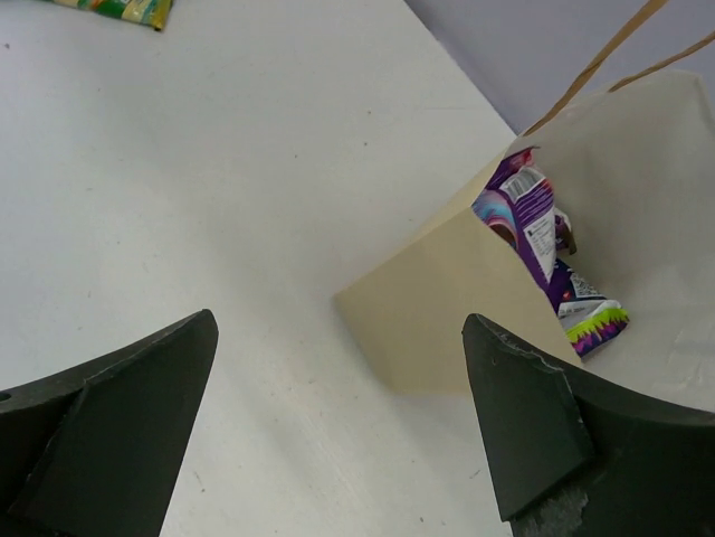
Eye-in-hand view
- The surface at (x=223, y=307) vs the surface at (x=487, y=31), which is nearer the lens?
- the surface at (x=223, y=307)
- The surface at (x=25, y=30) vs the surface at (x=310, y=495), which is nearer the lens?
- the surface at (x=310, y=495)
- The surface at (x=24, y=40) vs the surface at (x=568, y=320), which is nearer the lens?
- the surface at (x=568, y=320)
- How much is the distance from the surface at (x=487, y=31) to the surface at (x=539, y=281)?
- 406 millimetres
- The surface at (x=539, y=281) — depth?
- 321 millimetres
- What is the distance between the surface at (x=310, y=495) and the surface at (x=24, y=40), measured point to point?
- 572 millimetres
